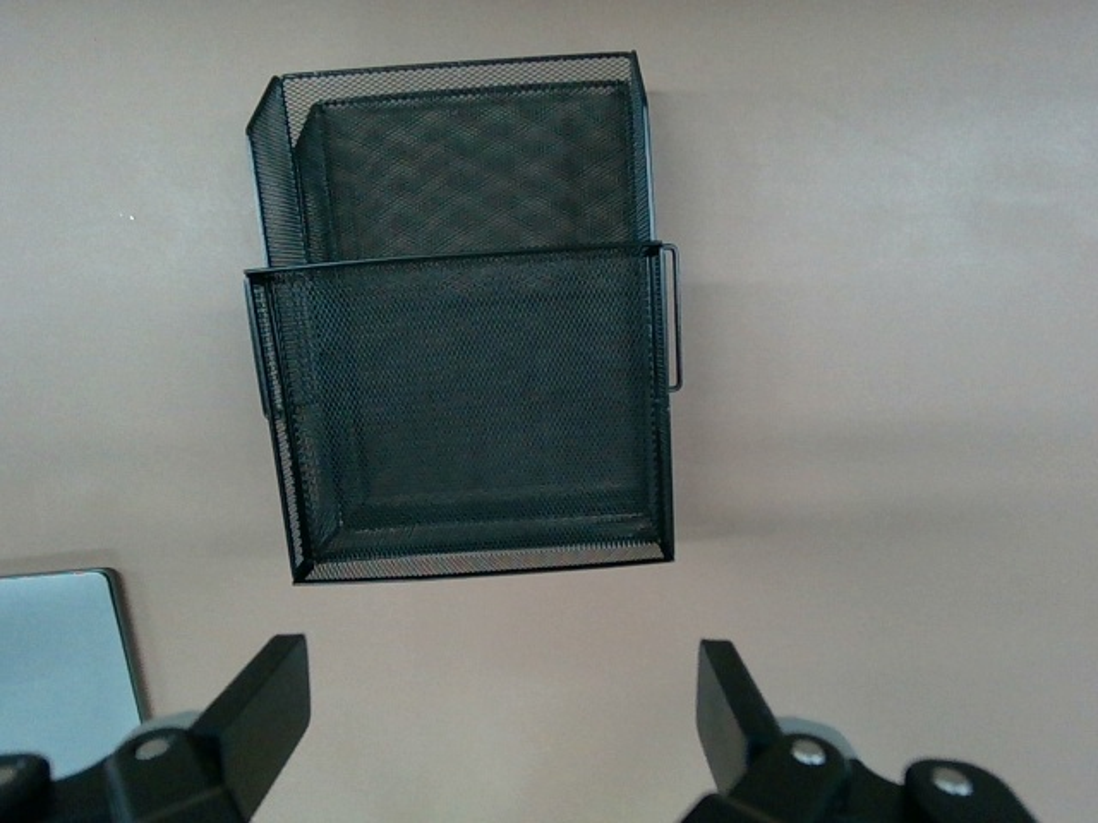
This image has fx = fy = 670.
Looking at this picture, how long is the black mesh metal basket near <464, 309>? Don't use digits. thirty-seven centimetres
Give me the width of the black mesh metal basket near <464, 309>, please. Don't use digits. twenty-six centimetres
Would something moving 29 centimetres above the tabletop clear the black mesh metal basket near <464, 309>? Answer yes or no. yes
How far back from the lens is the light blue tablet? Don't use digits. sixty centimetres
